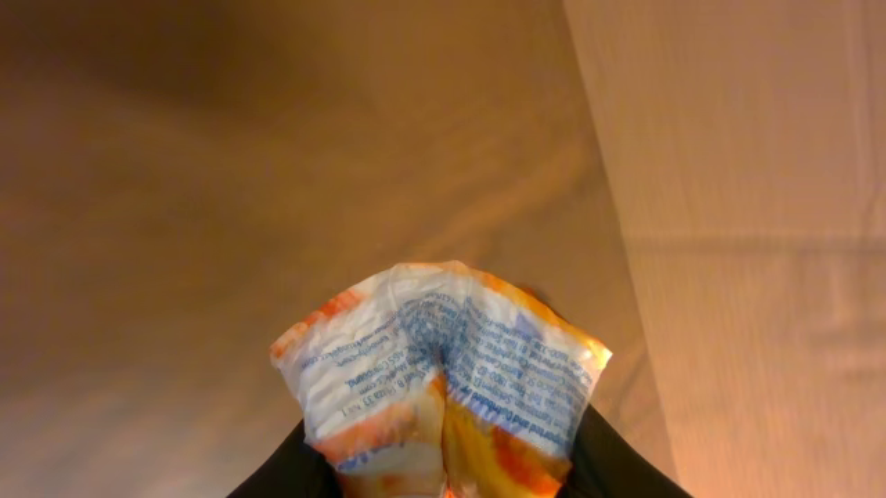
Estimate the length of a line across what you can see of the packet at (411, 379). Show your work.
Real span ≈ 5.0 cm
Edge pixels: (285, 379), (595, 379)
Apparent span = 595 − 285 = 310 px
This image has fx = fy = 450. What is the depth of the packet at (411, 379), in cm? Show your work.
Depth = focal length × real span / apparent span = 450 × 5.0 / 310 = 7.3 cm
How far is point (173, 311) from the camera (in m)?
0.19
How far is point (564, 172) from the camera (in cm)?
37.2
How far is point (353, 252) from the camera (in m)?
0.25
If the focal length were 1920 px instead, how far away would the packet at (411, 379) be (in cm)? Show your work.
Depth = focal length × real span / apparent span = 1920 × 5.0 / 310 = 31.0 cm
